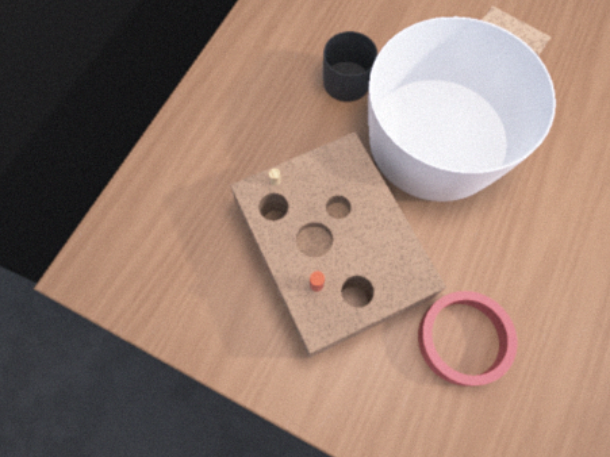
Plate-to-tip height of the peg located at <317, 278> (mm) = 26
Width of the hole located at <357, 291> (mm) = 33
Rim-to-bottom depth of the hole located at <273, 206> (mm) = 49
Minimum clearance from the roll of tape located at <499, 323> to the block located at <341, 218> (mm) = 5
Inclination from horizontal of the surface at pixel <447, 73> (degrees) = 80
